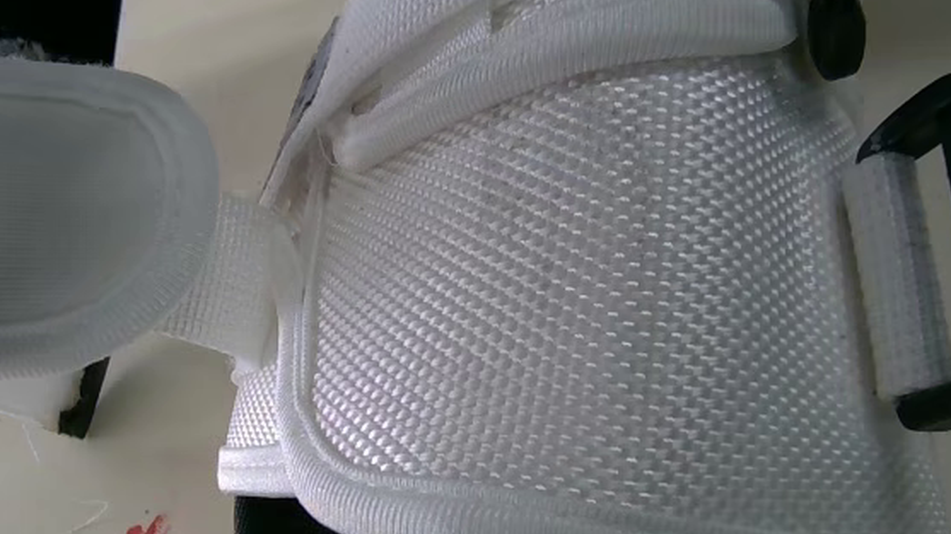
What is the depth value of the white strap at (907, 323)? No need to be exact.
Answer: Roughly 7 centimeters
